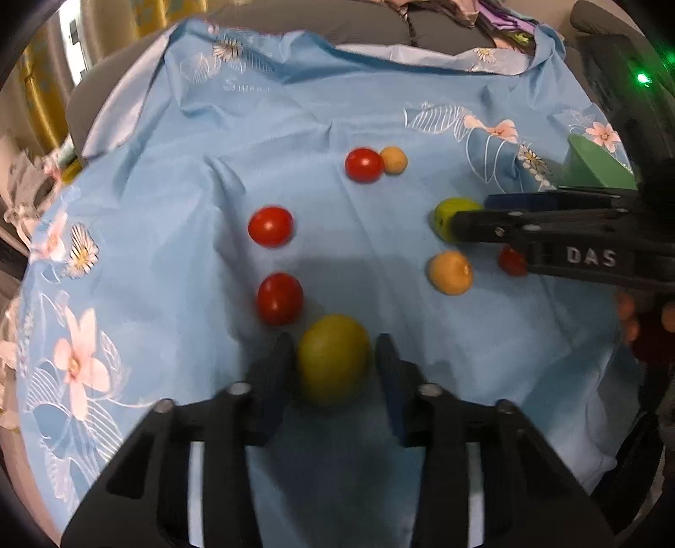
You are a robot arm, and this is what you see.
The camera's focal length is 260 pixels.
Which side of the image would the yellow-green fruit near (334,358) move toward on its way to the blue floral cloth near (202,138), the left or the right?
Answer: left
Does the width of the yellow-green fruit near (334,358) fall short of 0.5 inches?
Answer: no
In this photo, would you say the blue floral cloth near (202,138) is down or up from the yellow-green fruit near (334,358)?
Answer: up
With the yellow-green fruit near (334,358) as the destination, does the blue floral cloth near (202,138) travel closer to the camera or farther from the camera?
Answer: closer
